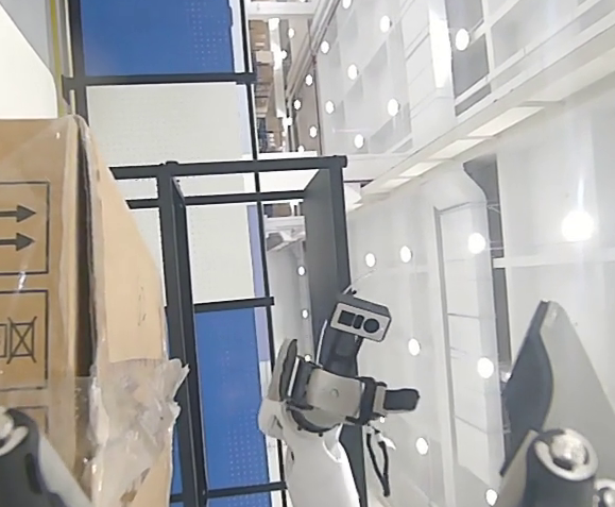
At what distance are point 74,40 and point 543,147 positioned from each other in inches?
160.27

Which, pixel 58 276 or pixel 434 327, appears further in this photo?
pixel 434 327

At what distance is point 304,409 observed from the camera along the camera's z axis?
51.2 centimetres

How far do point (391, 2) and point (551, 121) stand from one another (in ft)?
6.525

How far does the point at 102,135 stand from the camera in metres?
3.056

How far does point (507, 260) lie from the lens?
5109mm

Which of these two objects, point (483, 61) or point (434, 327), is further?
point (434, 327)

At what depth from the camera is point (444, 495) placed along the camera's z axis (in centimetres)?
568.6

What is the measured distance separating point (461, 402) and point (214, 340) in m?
3.493

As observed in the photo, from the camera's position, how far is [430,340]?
584.7 cm

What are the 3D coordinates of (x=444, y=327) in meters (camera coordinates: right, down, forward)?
(1.528, 0.832, 5.684)

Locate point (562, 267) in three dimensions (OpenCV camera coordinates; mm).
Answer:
(2344, 128, 4712)

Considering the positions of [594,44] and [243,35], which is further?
[594,44]

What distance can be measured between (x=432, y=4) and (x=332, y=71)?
125.4 cm

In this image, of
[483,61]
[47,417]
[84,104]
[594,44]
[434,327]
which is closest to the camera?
[47,417]

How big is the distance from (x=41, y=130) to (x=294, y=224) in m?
3.806

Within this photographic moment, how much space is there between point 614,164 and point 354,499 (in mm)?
4710

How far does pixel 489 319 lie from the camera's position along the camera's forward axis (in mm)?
5275

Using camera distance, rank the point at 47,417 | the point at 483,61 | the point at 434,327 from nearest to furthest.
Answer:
the point at 47,417 < the point at 483,61 < the point at 434,327

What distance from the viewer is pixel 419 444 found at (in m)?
5.979

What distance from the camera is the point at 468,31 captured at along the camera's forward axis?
16.083 feet

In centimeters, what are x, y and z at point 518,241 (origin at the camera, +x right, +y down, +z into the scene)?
(207.0, -11.2, 504.2)

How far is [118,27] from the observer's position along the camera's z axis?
306.8 centimetres
